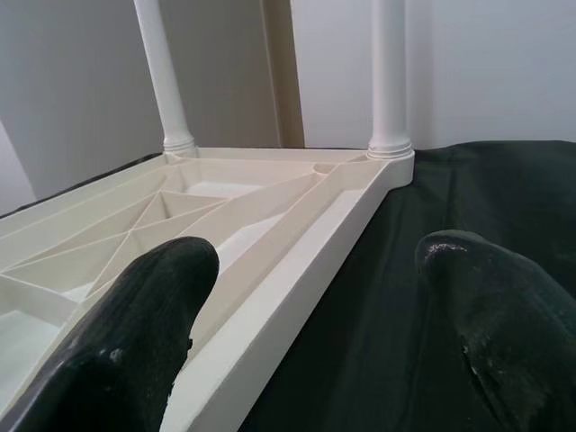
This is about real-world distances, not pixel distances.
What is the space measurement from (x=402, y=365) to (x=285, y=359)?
0.203 ft

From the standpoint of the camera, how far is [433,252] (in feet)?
0.29

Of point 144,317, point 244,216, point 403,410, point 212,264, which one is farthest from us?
point 244,216

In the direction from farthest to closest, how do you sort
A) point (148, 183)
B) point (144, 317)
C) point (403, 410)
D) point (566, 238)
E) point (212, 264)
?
1. point (148, 183)
2. point (566, 238)
3. point (403, 410)
4. point (212, 264)
5. point (144, 317)

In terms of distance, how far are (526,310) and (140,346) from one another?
6.8 centimetres

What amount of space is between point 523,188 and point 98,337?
0.39 m

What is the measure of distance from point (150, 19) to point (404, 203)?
0.46m

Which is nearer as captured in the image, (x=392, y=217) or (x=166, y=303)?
(x=166, y=303)

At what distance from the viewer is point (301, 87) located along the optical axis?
595 millimetres

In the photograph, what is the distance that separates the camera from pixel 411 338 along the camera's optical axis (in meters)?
0.20

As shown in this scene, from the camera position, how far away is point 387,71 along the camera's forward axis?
0.38m

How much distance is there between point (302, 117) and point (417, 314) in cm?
45.3

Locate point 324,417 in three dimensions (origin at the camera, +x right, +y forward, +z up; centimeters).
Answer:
(1.7, 16.7, -9.5)

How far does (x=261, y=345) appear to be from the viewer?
0.19m

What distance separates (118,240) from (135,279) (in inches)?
11.47

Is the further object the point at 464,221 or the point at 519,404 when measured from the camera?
the point at 464,221

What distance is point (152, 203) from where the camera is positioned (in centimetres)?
41.2

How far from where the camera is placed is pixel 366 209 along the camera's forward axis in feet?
1.09

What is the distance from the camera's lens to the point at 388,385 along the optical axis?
177 millimetres

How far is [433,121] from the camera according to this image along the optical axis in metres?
0.51

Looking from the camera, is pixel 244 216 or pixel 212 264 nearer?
pixel 212 264

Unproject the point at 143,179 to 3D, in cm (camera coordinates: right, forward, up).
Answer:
(-20.2, 50.6, 4.4)

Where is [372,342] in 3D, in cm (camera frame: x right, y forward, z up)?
(4.7, 20.5, -7.4)
